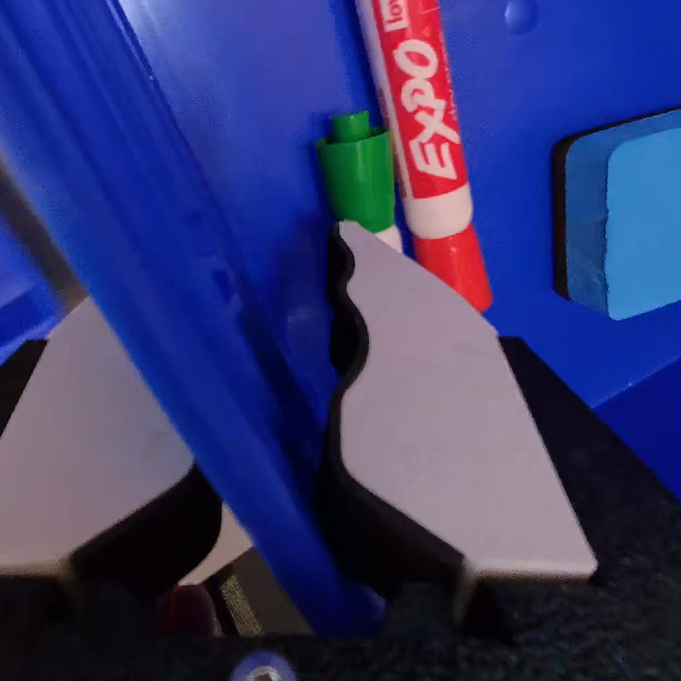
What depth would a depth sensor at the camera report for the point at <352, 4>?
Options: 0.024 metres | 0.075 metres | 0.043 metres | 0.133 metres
0.133 metres
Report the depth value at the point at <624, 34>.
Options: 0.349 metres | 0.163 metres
0.163 metres
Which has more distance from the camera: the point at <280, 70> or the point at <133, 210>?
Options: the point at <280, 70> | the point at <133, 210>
the point at <280, 70>
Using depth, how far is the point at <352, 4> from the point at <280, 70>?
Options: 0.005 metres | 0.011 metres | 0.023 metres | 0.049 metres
0.023 metres
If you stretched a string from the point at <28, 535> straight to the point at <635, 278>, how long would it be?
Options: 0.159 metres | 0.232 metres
0.159 metres
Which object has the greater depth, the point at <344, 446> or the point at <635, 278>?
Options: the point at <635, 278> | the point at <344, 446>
the point at <635, 278>
